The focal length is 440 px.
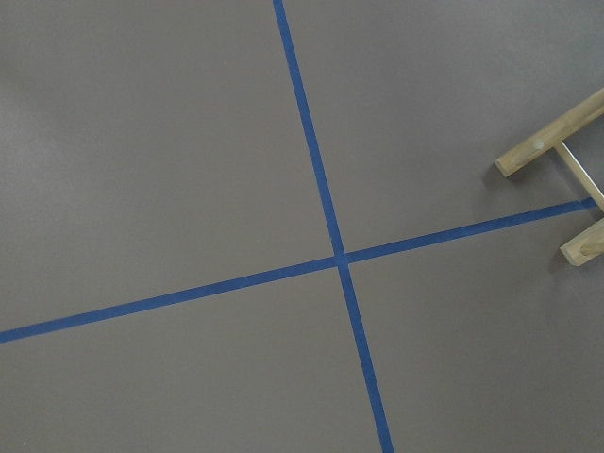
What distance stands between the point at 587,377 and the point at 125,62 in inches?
21.07

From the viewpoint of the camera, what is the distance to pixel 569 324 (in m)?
0.403

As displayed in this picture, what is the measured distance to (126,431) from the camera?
15.34 inches

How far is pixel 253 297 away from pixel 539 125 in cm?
32.7

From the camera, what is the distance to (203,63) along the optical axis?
44.4cm

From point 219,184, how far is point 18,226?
0.645 ft

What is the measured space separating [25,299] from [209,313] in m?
0.174

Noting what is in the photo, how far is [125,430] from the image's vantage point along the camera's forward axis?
0.390m

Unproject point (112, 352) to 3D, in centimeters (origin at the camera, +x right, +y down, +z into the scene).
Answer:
(-17.3, 11.4, 40.0)

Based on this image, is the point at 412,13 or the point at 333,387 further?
the point at 412,13

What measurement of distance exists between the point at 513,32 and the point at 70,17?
1.504 ft

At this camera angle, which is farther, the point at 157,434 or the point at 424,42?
the point at 424,42

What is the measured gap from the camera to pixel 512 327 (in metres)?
0.403

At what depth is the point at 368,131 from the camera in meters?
0.432

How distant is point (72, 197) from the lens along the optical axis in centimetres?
42.3

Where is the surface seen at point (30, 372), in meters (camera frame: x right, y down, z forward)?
(-0.248, 0.132, 0.398)

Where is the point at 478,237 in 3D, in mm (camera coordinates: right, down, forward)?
(167, 9, 416)

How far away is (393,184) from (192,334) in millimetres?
236

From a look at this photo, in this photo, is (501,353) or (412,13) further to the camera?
(412,13)

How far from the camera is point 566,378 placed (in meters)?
0.395

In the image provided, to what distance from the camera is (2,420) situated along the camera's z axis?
1.285 ft
